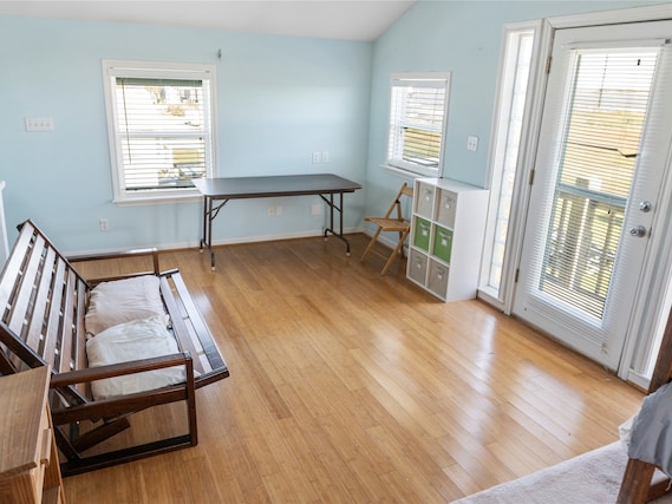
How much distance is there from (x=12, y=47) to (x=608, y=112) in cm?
436

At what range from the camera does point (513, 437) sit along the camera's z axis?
8.15ft

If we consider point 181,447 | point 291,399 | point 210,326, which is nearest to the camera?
point 181,447

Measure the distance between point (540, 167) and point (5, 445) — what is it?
3.27 m

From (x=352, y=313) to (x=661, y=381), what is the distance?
7.26ft

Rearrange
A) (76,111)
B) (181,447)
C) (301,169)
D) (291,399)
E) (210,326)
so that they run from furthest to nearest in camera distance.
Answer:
(301,169) > (76,111) > (210,326) > (291,399) > (181,447)

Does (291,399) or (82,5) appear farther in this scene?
(82,5)

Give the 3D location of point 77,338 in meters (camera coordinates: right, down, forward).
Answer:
(-1.22, 0.41, 2.39)

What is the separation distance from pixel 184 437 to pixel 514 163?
9.58 ft

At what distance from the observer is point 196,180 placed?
4.86 metres

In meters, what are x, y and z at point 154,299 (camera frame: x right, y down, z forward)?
(-1.00, 0.26, 2.80)

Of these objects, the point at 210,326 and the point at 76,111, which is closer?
the point at 210,326

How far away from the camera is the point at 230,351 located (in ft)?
10.5

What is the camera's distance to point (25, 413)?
1.16 metres

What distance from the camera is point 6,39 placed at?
399 cm

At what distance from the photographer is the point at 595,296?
10.4ft

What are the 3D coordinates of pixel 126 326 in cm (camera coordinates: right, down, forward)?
(-102, 36, 248)

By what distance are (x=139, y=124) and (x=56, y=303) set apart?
2.68m

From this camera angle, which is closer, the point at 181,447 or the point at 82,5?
the point at 181,447

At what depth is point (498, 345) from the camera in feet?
11.1

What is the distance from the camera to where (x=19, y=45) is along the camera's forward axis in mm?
4043

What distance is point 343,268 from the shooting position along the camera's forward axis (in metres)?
4.74

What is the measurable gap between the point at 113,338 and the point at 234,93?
124 inches
